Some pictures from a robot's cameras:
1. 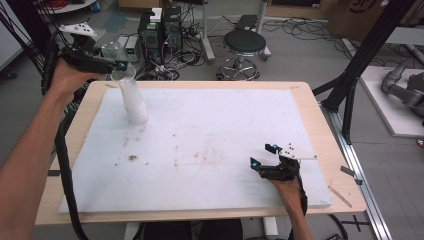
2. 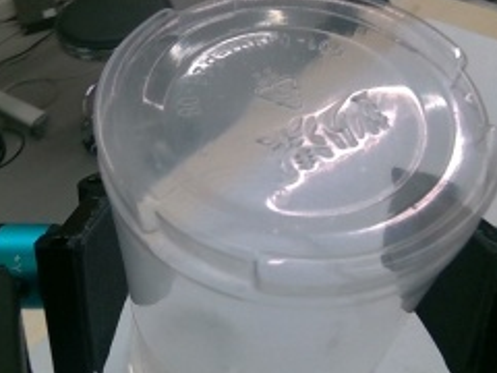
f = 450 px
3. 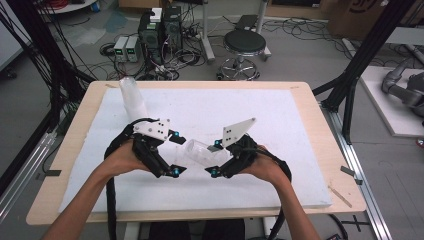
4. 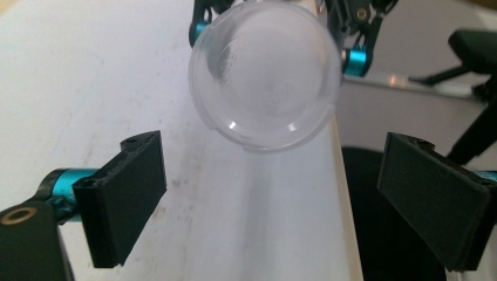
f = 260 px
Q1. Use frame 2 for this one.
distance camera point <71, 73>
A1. Around 69.3 inches

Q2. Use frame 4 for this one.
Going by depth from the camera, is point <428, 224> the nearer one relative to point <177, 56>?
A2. Yes

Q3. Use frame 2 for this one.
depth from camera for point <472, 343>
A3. Around 3.4 inches

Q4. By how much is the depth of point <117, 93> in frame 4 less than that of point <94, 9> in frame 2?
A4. 33.5 inches

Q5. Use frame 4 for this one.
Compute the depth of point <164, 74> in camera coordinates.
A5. Around 13.5 inches

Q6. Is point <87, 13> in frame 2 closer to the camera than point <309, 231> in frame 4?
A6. No

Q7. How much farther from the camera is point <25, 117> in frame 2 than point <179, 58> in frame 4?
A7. 44.0 inches

